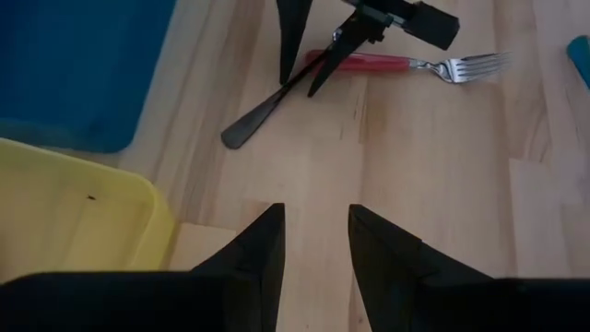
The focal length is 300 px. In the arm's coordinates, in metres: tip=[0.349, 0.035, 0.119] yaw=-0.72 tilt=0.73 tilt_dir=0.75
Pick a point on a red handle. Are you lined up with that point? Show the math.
Red handle: at (359, 63)
Spot straight below the gripper: (296, 255)
Offset right in the picture ~ 0.059 m
Offset up in the picture ~ 0.171 m
Picture right, in the arm's axes = (cos(yaw), sin(yaw)) = (cos(-0.72), sin(-0.72)) = (0.752, -0.659)
Picture up, in the arm's axes = (-sin(yaw), cos(yaw)) = (0.659, 0.752)
Move = offset right * picture right + offset up * picture up = 0.059 * (0.752, -0.659) + 0.171 * (0.659, 0.752) = (0.157, 0.090) m
Target = tip + move = (0.349, 0.035) + (0.157, 0.090) = (0.506, 0.125) m
Distance to move = sqrt(0.157**2 + 0.090**2) = 0.181 m
Lined up (within 0.02 m)? 0.181 >= 0.02, so no
